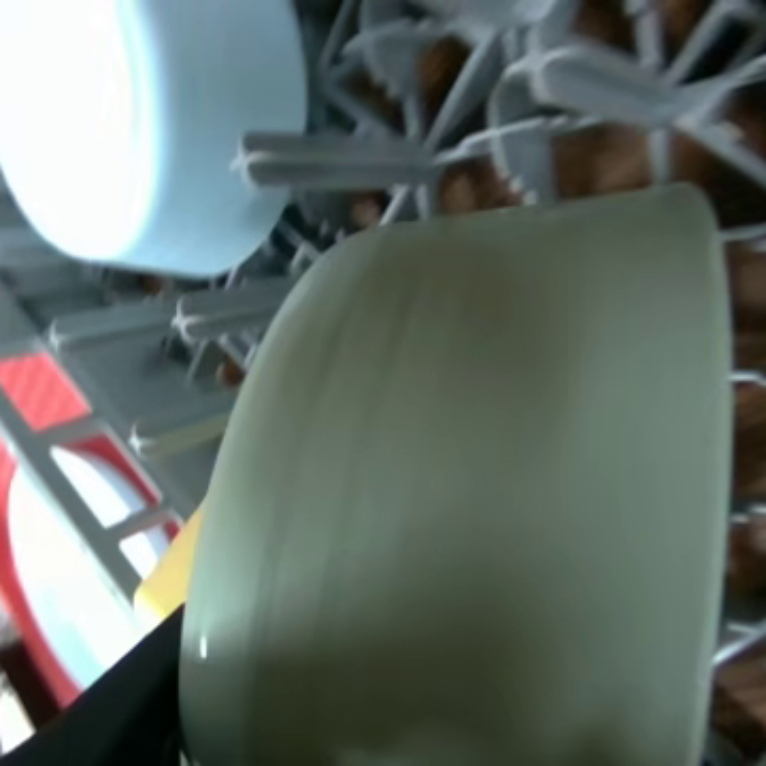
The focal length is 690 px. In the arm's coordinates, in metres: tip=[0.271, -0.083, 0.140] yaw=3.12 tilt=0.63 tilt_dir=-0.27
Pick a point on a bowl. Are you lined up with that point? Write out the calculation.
Bowl: pixel (471, 490)
Where the gripper would land, going straight down: (630, 396)
Error right in the picture ≈ 0.020 m (measured parallel to the ground, though from here the point appears left of the landing spot)
Error up in the picture ≈ 0.030 m (measured parallel to the ground, though from here the point appears below the landing spot)
Picture right, in the arm's axes = (cos(yaw), sin(yaw)) = (cos(3.12), sin(3.12)) = (-1.000, 0.022)
Picture up, in the arm's axes = (-sin(yaw), cos(yaw)) = (-0.022, -1.000)
Move = error right * picture right + error up * picture up = 0.020 * (-1.000, 0.022) + 0.030 * (-0.022, -1.000) = (-0.021, -0.030) m
Goal = tip + move = (0.271, -0.083) + (-0.021, -0.030) = (0.250, -0.113) m
Length of the move = sqrt((-0.021)^2 + (-0.030)^2) = 0.037 m
Lined up (within 0.02 m)? 0.037 >= 0.02, so no
